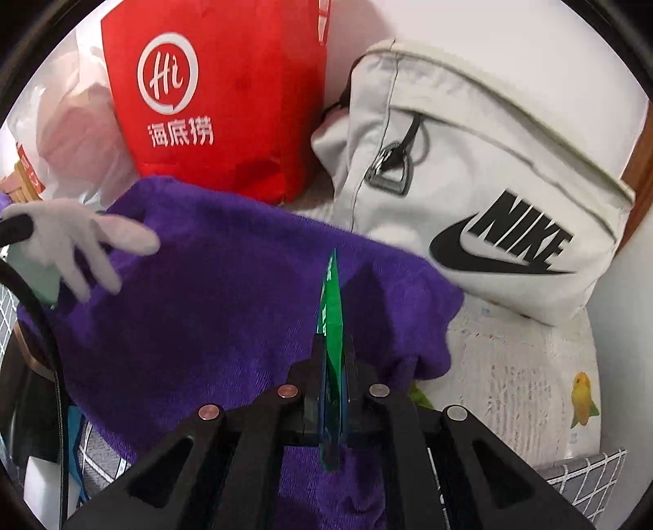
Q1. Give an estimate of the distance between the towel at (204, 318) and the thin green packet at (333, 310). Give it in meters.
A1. I'd say 0.108 m.

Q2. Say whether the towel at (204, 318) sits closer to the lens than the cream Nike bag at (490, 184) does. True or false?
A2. False.

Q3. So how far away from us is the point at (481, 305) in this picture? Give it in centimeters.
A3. It's about 19.9 cm away.

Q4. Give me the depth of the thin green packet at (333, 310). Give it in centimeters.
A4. I'd estimate 12.3 cm.

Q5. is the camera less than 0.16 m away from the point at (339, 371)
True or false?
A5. True.

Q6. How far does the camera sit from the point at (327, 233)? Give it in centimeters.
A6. The depth is 19.0 cm.

